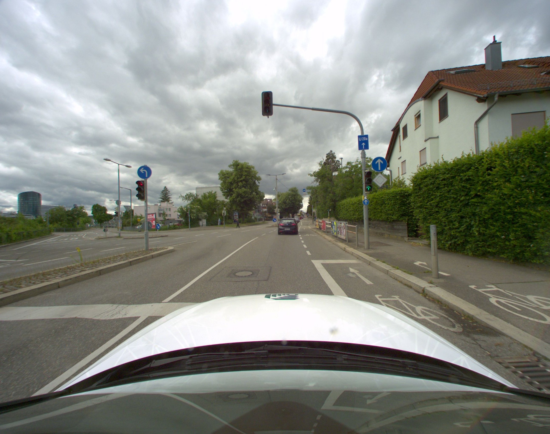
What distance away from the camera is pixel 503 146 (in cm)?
500

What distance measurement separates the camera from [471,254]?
6.34 metres

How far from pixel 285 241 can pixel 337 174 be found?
1281 centimetres

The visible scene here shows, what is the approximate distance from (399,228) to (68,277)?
12.8 metres

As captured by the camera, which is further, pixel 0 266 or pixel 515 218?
pixel 0 266

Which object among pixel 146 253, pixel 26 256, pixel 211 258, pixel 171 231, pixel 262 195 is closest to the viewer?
pixel 211 258

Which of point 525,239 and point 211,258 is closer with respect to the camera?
point 525,239

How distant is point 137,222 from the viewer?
4292cm

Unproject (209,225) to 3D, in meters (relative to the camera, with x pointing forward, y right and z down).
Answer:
(42.63, -14.25, 2.05)

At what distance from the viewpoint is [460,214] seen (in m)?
6.12

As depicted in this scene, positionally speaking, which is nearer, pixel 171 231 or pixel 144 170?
pixel 144 170

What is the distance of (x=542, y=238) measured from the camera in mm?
4351

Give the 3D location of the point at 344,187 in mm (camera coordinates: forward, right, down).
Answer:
(22045, 7061, -2979)

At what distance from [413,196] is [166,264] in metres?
9.55

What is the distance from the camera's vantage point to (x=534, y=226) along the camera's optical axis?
14.6 ft

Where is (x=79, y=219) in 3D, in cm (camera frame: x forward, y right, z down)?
(7792, -7531, 117)

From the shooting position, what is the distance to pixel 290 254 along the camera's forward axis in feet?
27.0

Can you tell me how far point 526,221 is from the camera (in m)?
4.60

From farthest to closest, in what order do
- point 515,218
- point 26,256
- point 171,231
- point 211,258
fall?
point 171,231, point 26,256, point 211,258, point 515,218

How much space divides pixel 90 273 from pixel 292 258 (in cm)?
595

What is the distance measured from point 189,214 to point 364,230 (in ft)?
104

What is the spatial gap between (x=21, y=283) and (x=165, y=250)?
4.67m

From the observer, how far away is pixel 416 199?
8082mm
